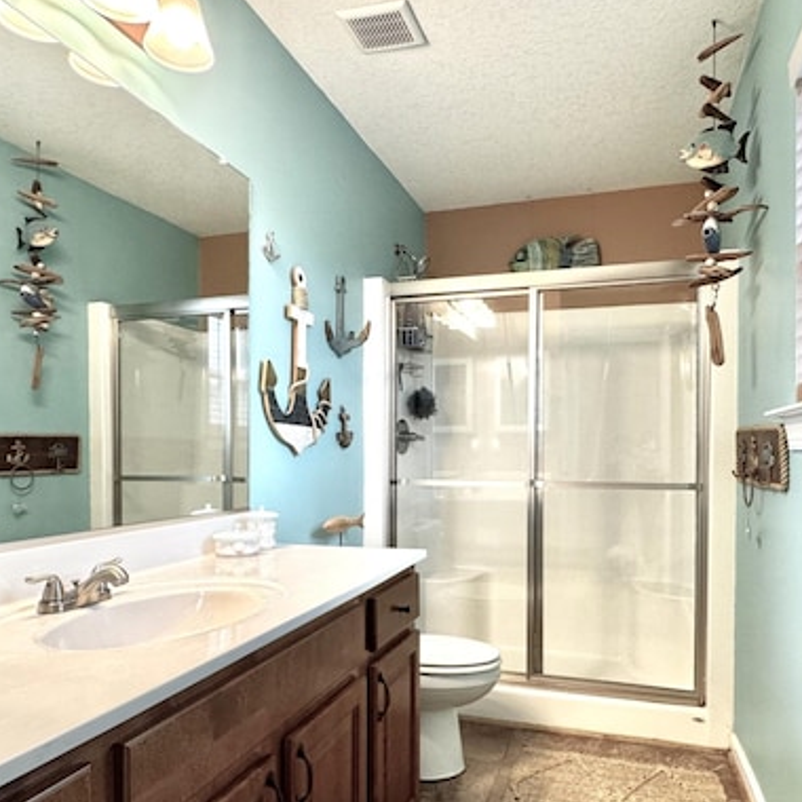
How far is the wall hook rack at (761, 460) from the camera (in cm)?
187.1
